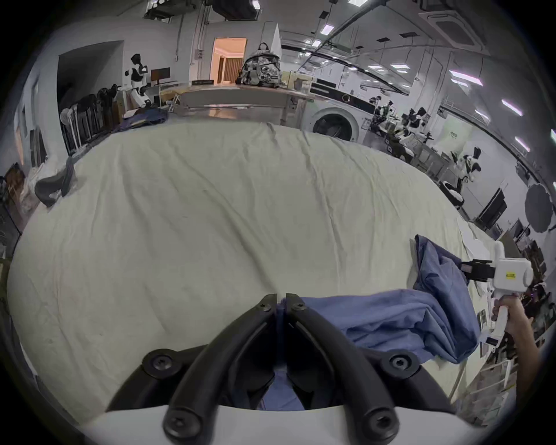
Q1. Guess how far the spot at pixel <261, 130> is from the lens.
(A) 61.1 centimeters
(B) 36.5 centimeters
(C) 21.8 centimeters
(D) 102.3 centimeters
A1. (A)

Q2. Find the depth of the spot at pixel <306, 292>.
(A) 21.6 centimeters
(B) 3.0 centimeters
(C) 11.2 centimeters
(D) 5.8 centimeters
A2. (A)

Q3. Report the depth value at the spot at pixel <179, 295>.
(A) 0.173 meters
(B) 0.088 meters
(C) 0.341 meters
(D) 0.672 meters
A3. (A)

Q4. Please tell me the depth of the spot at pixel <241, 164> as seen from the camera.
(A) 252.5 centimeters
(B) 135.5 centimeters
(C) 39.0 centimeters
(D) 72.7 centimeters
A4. (C)

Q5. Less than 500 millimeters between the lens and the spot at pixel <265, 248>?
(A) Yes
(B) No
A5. (A)

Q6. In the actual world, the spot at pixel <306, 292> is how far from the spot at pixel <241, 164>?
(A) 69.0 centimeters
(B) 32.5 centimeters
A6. (B)

